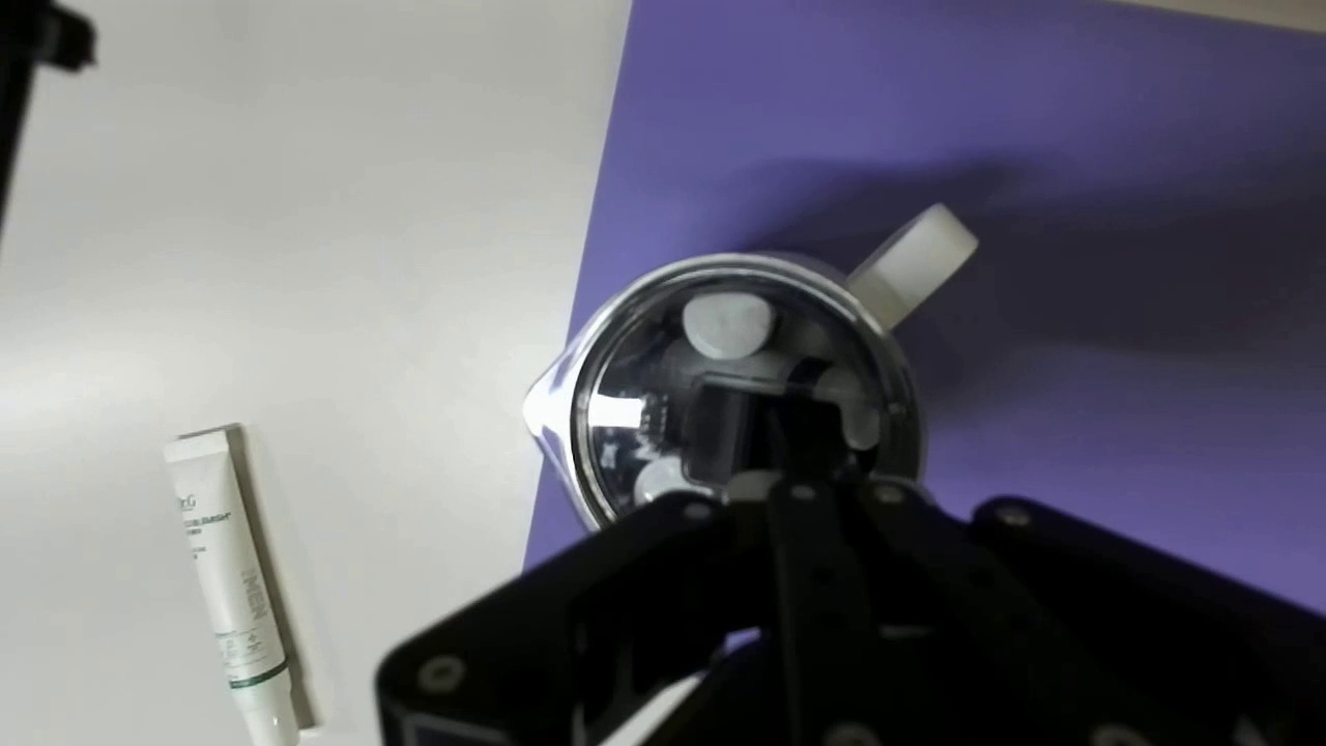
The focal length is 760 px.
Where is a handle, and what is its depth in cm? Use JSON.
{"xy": [917, 260], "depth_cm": 17.6}
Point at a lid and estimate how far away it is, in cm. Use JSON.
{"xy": [622, 457], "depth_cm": 18.9}
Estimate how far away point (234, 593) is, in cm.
32.4
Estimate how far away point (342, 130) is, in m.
0.293
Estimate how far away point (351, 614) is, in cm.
33.2
